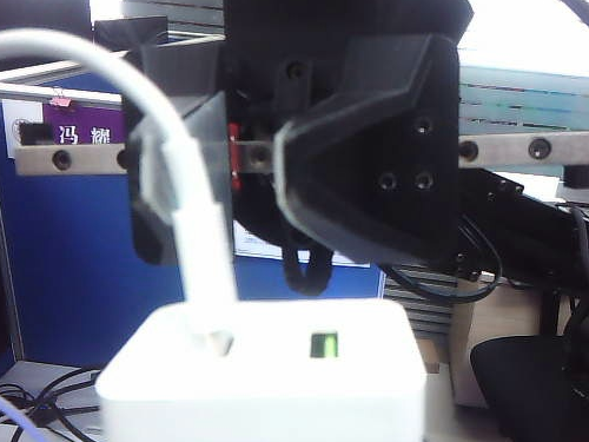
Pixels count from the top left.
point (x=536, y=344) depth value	1.71 meters
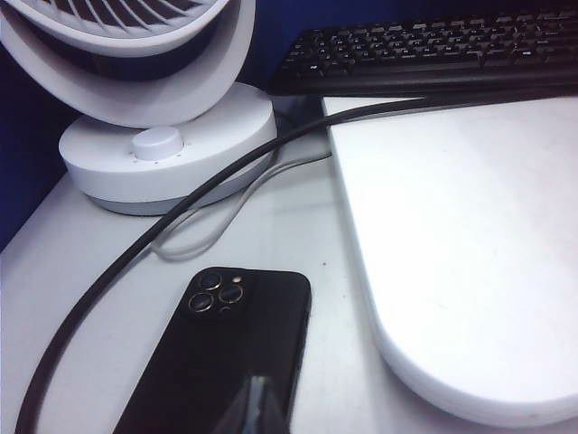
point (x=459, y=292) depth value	0.19 meters
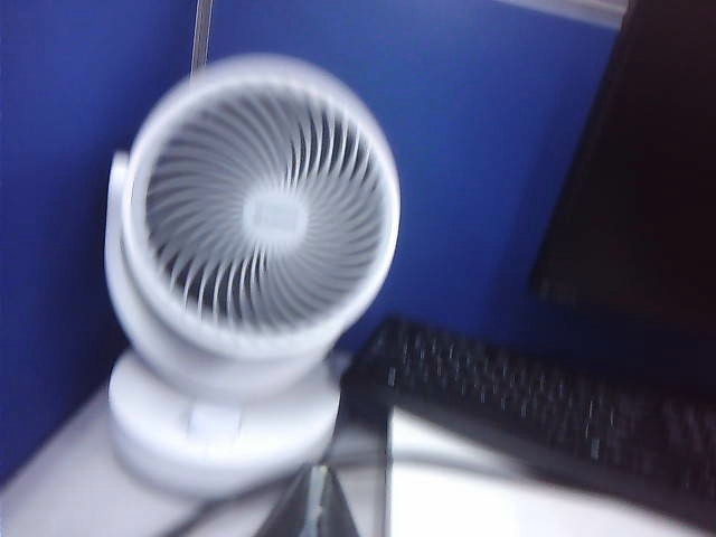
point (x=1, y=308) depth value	0.34 meters
